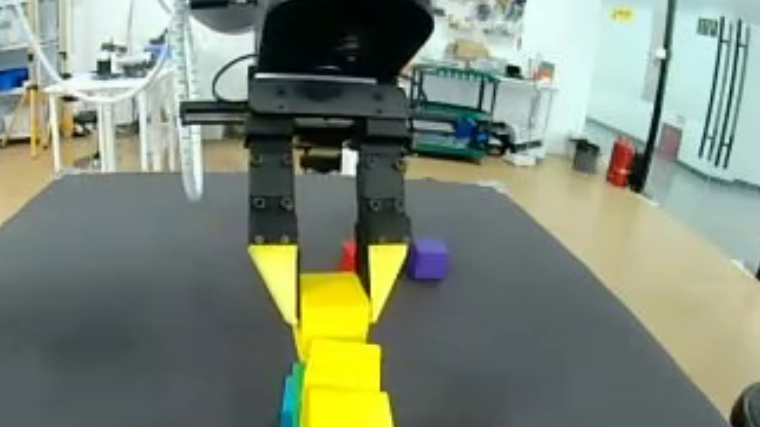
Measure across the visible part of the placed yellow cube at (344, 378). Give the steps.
Physical size ≈ 3.1 cm
Edges: (303, 378), (381, 378)
Size in the image = 381 − 303 = 78 px
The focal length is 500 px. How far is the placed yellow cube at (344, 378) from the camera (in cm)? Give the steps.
Depth = focal length × physical size ÷ size in the image = 500 × 3.1 ÷ 78 = 19.9 cm
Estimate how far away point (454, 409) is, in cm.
30.9
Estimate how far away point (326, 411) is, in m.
0.178
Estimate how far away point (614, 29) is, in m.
3.808
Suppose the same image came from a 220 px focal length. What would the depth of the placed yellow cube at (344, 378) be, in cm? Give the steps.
Depth = focal length × physical size ÷ size in the image = 220 × 3.1 ÷ 78 = 8.7 cm
